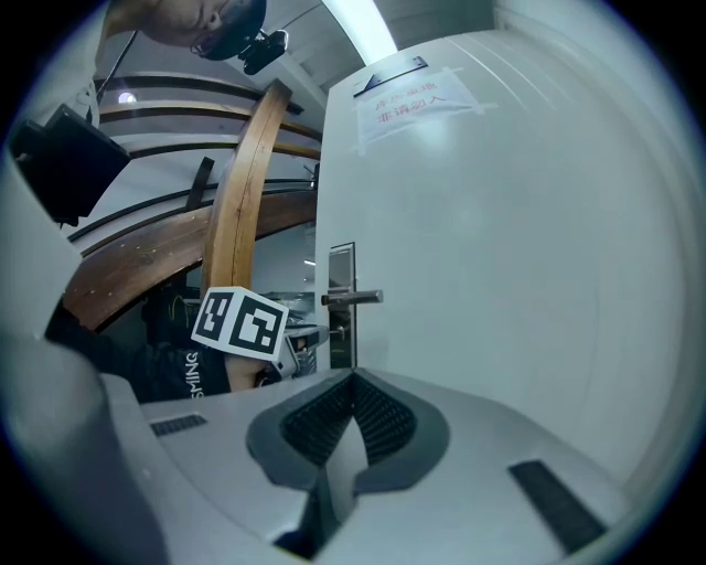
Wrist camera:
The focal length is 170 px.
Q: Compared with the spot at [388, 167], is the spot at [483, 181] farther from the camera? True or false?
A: False.
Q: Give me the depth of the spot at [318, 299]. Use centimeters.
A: 40.9
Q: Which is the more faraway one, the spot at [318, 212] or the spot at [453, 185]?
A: spot at [318, 212]
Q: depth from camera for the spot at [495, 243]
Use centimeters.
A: 20.9
